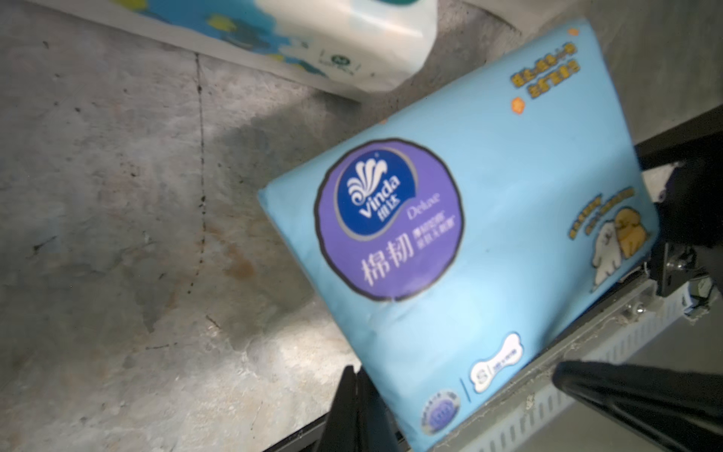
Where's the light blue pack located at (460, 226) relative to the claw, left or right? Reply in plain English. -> The light blue pack located at (460, 226) is positioned to the gripper's right.
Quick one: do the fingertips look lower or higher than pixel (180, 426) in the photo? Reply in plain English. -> The fingertips are higher in the photo.
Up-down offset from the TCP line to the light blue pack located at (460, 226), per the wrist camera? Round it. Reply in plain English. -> In the tool frame, the up-or-down offset from the tool line to the light blue pack located at (460, 226) is 0.05 m up.
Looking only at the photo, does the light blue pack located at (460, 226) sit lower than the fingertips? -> No.
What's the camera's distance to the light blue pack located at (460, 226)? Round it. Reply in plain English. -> The depth of the light blue pack located at (460, 226) is 0.08 m.
